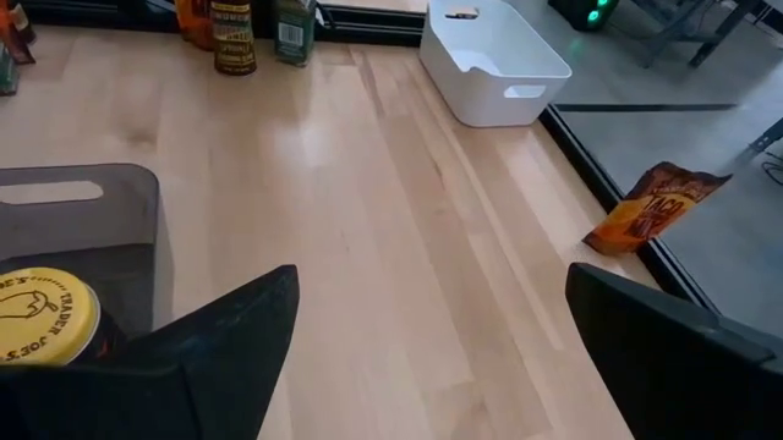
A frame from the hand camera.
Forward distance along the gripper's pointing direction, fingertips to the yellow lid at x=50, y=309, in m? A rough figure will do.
0.05 m
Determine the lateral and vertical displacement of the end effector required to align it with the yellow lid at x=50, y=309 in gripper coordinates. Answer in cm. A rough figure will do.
left 16 cm, down 4 cm
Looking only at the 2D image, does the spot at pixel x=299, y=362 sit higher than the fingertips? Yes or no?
no
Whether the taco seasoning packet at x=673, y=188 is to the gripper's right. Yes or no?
yes
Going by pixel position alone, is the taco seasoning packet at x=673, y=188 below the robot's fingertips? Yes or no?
no
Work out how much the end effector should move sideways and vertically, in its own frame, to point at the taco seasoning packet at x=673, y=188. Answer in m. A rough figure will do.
right 0.24 m, down 0.04 m
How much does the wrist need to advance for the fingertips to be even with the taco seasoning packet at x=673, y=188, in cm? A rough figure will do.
25 cm
